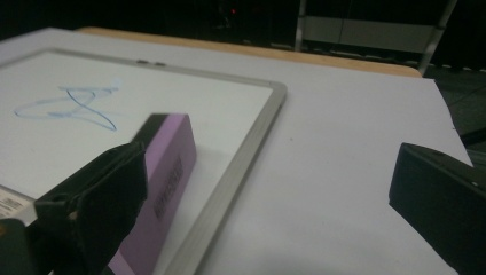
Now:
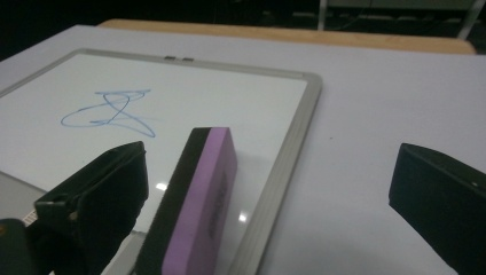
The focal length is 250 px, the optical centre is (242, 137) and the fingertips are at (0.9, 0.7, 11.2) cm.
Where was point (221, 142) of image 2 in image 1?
[178, 126]
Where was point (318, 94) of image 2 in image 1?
[282, 100]
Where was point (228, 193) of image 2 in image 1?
[184, 179]
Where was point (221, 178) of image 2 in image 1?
[174, 161]
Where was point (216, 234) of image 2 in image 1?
[164, 213]
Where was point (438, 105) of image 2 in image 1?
[391, 116]
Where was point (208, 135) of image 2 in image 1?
[164, 120]
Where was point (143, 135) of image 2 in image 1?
[104, 128]
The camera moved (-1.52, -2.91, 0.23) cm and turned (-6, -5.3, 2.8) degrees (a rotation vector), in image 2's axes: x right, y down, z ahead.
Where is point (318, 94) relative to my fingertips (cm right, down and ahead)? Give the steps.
Match in image 1: (282, 100)
Lens distortion: small
With the camera's turn undone = (282, 100) rotated by (6, 5.3, -2.8) degrees = (305, 69)
Parallax in y = 69 - 94 = -25 px
Pixels from centre = 69 - 137 = -68 px
Depth = (focal length × move down - pixels from centre × move ahead) / parallax = (250 × (-2.91) - (-68) × 0.23) / (-25) = (-727.5 - (-15.64)) / (-25) = -711.86 / (-25) = 28.5 cm
Right of the camera = (x - centre x) × depth / focal length = (318 - 242) × 28.5 / 250 = 8.7 cm
Down from the camera = (y - centre y) × depth / focal length = (94 - 137) × 28.5 / 250 = -4.9 cm
From the fingertips = (right, down, depth) - fingertips = (8.7, -4.9, 28.5) - (0.9, 0.7, 11.2) = (7.8, -5.6, 17.3) cm
Between the fingers? no
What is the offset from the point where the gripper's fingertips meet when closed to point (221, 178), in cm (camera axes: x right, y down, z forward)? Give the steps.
Match in image 1: (174, 161)
Lens distortion: small
With the camera's turn undone = (174, 161) rotated by (6, 5.3, -2.8) degrees = (199, 137)
Parallax in y = 137 - 178 = -41 px
Pixels from centre = 137 - 137 = 0 px
Depth = (focal length × move down - pixels from centre × move ahead) / parallax = (250 × (-2.91) - 0 × 0.23) / (-41) = (-727.5 - 0) / (-41) = -727.5 / (-41) = 17.7 cm
Right of the camera = (x - centre x) × depth / focal length = (221 - 242) × 17.7 / 250 = -1.5 cm
Down from the camera = (y - centre y) × depth / focal length = (178 - 137) × 17.7 / 250 = 2.9 cm
From the fingertips = (right, down, depth) - fingertips = (-1.5, 2.9, 17.7) - (0.9, 0.7, 11.2) = (-2.4, 2.2, 6.5) cm
Between the fingers? no
